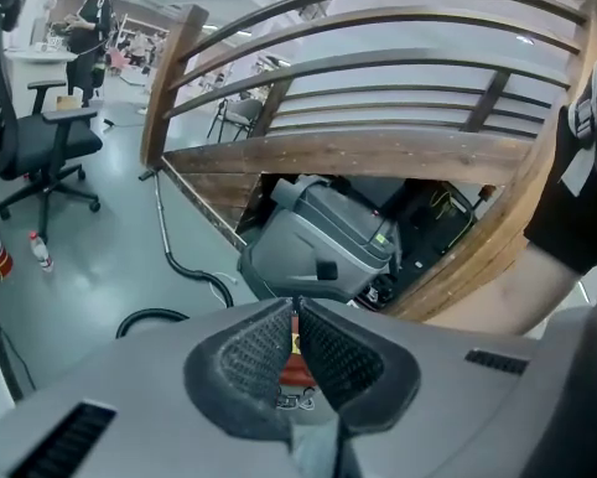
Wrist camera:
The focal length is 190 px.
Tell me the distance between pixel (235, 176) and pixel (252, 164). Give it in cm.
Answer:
15.4 cm.
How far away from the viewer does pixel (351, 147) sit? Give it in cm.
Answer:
72.6 cm.
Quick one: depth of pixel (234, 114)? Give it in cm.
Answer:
212.2 cm.
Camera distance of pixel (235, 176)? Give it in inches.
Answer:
41.9 in.
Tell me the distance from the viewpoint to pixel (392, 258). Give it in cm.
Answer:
77.8 cm.
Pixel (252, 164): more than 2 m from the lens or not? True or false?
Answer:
False.
